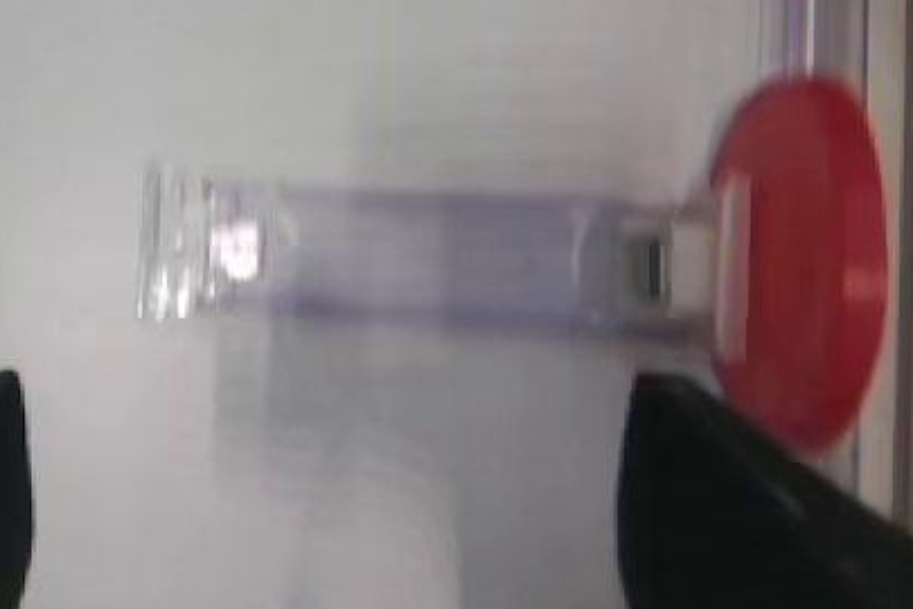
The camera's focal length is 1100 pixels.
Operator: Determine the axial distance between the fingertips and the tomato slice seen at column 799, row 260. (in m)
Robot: 0.106 metres
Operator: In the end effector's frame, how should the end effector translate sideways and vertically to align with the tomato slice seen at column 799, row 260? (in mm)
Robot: 101 millimetres right, then 35 millimetres down
